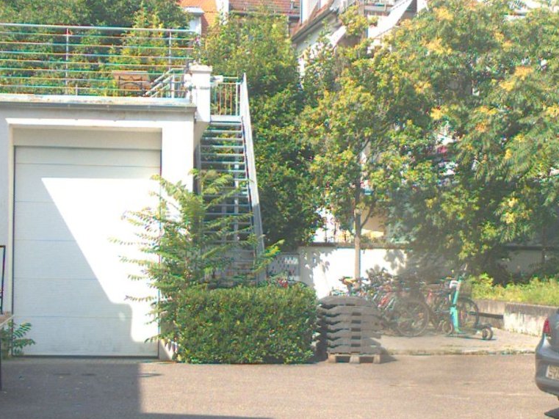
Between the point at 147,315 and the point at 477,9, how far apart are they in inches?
436

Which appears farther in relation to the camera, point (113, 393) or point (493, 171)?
point (493, 171)

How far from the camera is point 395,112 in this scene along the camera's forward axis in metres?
27.9

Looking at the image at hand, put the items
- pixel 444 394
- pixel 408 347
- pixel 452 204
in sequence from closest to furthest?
1. pixel 444 394
2. pixel 408 347
3. pixel 452 204

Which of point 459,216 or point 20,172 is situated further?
point 459,216

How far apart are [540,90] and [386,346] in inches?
333

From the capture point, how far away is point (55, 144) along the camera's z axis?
65.1 feet

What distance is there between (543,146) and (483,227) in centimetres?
360

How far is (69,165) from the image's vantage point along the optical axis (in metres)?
20.0

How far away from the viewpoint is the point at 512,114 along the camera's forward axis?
26.4 meters

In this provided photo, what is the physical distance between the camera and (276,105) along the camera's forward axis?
30.8 m

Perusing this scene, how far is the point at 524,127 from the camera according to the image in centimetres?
2590

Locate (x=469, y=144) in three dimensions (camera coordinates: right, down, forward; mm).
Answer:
(4221, -1376, 26400)

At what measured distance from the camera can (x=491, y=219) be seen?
27.2 metres

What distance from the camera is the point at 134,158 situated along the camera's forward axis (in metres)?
20.1

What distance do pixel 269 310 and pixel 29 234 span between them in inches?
188

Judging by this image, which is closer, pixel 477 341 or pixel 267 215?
pixel 477 341

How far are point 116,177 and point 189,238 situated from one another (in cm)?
195

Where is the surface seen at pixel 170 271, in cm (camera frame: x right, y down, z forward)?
(-173, 94, 1878)

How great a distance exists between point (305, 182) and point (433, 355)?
1204 cm

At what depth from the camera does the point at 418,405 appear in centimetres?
1270

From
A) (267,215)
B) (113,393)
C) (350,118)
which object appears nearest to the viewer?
(113,393)

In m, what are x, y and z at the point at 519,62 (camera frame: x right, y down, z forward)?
(5.30, -3.08, 26.30)
